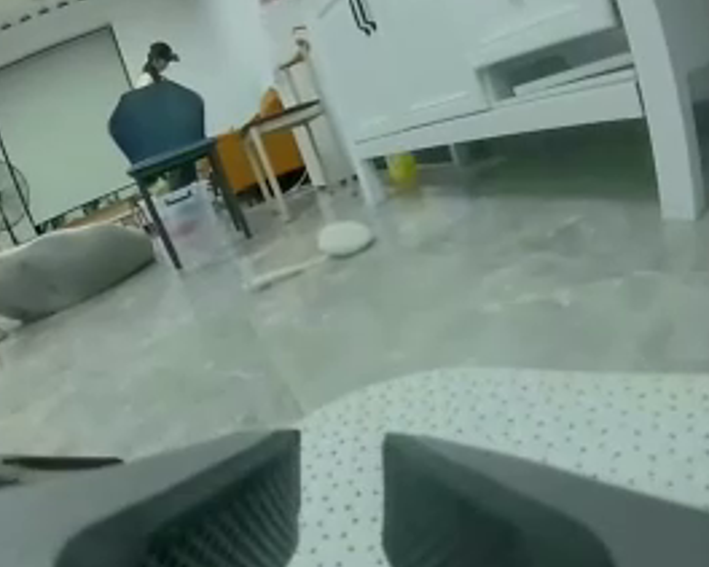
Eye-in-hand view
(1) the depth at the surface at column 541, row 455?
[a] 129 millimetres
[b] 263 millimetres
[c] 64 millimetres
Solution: b
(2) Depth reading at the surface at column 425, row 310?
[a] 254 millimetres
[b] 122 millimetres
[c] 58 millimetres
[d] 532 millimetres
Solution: d
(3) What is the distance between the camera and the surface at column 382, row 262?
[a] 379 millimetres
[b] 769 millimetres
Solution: b
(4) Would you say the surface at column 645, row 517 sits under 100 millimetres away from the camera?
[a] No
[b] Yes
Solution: b
